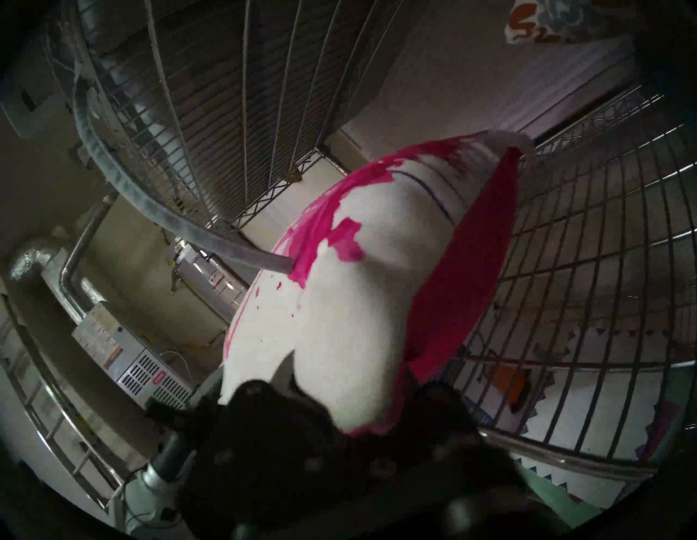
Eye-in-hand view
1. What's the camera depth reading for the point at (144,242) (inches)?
97.2 inches
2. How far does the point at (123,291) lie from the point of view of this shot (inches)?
91.4 inches
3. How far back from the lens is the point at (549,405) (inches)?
16.2 inches
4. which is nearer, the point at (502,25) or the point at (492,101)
the point at (502,25)
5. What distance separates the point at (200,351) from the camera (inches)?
96.0 inches
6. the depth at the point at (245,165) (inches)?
17.9 inches
